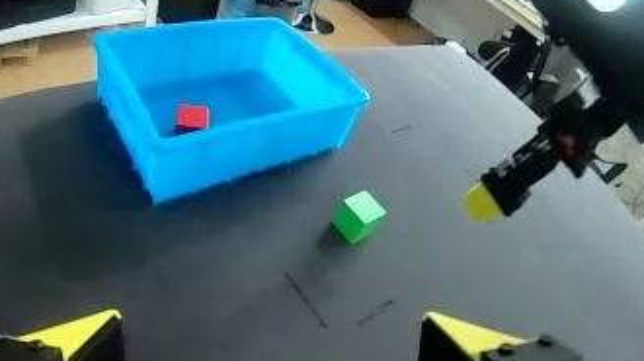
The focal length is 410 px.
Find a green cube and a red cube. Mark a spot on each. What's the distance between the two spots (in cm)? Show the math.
Green cube: pixel (358, 217), depth ≈ 33.6 cm
Red cube: pixel (194, 116), depth ≈ 36.1 cm
Gap in the image plane ≈ 16.6 cm
Depth gap = 36.1 - 33.6 = 2.5 cm
Total distance = √(gap in the image plane² + depth gap²) = √(16.6² + 2.5²) = 16.8 cm
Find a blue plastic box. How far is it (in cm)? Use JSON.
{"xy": [305, 116], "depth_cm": 35.1}
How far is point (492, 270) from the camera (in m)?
0.367
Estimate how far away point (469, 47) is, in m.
2.610
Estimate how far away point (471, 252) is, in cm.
37.7
